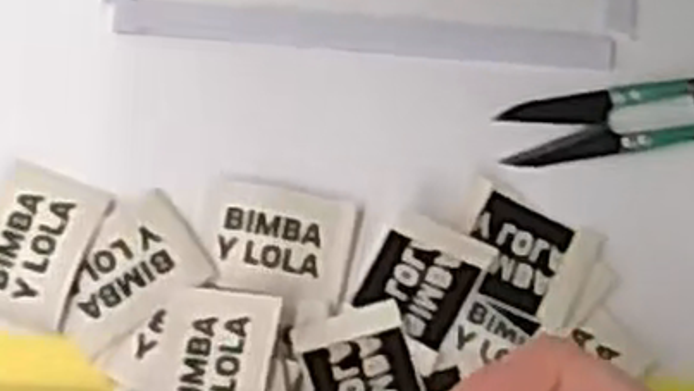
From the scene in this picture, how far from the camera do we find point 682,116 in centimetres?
40.2

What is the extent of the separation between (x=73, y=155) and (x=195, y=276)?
0.054 metres

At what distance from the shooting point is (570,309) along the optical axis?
1.280 ft

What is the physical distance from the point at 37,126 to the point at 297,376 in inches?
4.38

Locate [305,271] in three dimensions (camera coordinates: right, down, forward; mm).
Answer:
(-13, 24, 391)

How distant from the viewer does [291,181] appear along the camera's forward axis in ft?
1.309

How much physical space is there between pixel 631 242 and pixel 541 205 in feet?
0.105

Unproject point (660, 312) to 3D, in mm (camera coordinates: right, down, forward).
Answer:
(103, 38, 401)

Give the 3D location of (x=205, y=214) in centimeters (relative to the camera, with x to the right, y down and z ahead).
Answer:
(-4.4, 0.6, 39.7)

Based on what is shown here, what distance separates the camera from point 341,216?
396 millimetres

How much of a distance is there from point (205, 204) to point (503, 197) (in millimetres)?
95

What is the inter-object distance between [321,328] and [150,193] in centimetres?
6.8

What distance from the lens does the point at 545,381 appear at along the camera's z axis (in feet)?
1.018

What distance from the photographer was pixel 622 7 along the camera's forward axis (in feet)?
1.349

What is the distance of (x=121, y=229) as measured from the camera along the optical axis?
1.291 ft

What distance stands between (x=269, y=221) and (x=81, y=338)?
0.221 feet

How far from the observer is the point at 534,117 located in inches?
15.87

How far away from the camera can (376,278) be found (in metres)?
0.394
